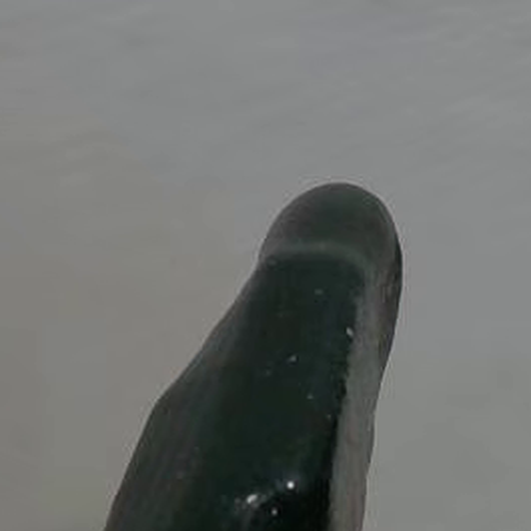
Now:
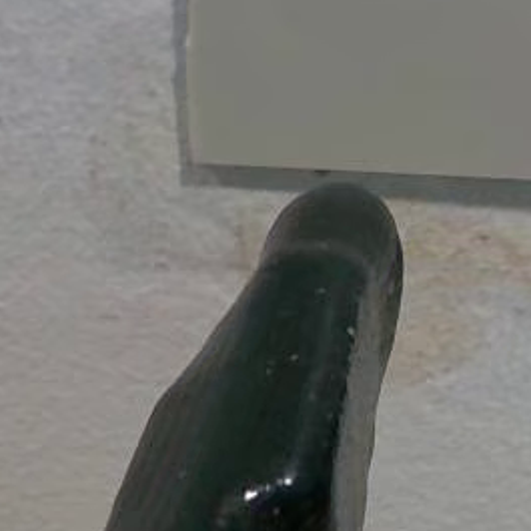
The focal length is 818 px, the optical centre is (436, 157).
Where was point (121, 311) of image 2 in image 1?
out of view
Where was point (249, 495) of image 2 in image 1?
on the gripper
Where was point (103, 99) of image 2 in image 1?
out of view
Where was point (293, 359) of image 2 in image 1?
on the gripper
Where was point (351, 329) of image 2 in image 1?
on the gripper
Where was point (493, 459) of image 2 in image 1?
out of view
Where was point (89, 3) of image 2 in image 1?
out of view
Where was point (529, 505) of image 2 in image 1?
out of view
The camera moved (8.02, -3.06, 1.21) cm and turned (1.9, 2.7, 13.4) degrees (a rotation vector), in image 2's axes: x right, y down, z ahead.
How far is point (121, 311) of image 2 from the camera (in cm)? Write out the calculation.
Same point in image 1: out of view, so can't triangulate
Depth ≈ 16.1 cm
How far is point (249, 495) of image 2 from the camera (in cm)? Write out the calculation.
Same point in image 1: it moves with the camera, so can't triangulate
Depth ≈ 5.5 cm
